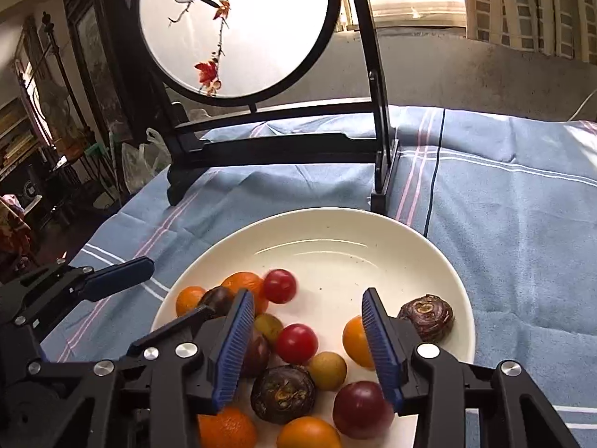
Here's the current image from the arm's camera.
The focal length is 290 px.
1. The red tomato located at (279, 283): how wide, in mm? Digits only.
27
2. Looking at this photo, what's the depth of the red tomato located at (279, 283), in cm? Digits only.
22.0
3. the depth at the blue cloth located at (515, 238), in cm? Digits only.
24.1
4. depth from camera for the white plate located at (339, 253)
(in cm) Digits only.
27.4
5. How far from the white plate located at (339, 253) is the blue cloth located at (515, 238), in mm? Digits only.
184
